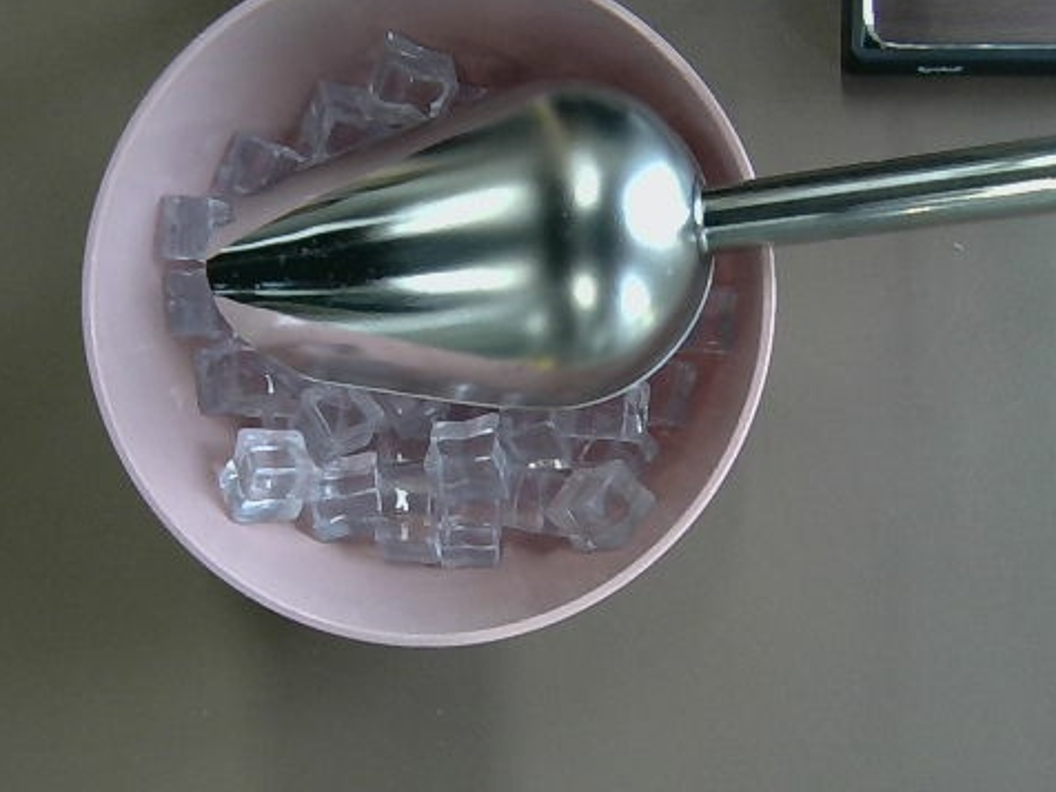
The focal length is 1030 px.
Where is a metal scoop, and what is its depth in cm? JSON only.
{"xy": [520, 260], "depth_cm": 28.0}
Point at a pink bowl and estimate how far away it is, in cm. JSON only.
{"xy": [513, 21], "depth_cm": 31.4}
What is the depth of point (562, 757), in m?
0.389
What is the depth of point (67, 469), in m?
0.399
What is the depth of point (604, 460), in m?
0.331
